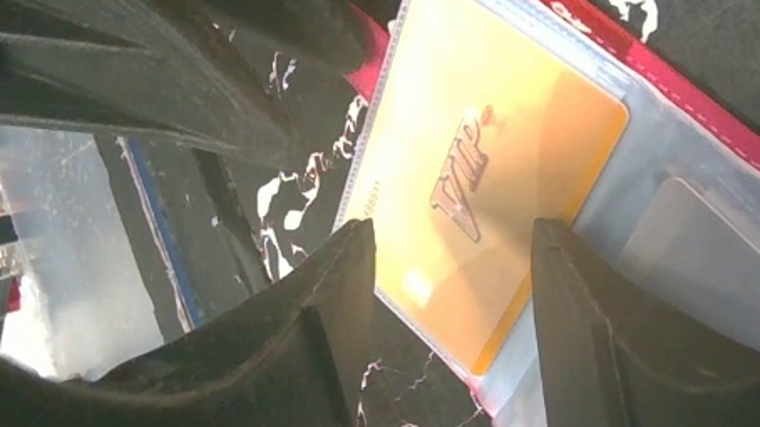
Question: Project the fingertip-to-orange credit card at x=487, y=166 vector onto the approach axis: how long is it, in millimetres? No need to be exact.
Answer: 16 mm

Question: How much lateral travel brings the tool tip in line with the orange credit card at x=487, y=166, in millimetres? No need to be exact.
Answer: 8 mm right

